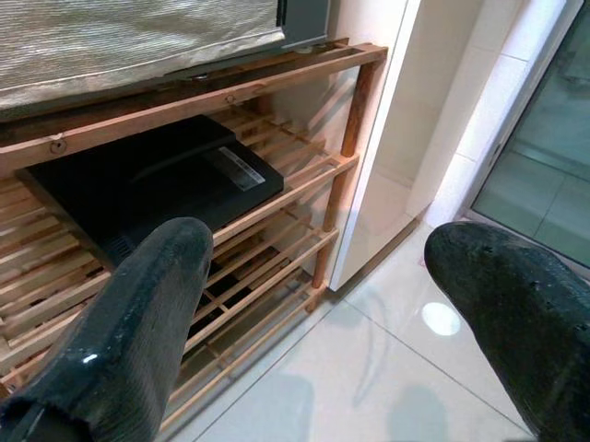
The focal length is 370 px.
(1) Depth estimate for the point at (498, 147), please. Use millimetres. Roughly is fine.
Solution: 1112
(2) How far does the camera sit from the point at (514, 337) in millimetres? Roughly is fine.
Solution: 71
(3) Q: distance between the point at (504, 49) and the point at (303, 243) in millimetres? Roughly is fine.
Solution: 691
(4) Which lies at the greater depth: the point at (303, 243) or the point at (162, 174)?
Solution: point at (303, 243)
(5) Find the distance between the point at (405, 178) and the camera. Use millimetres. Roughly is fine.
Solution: 857
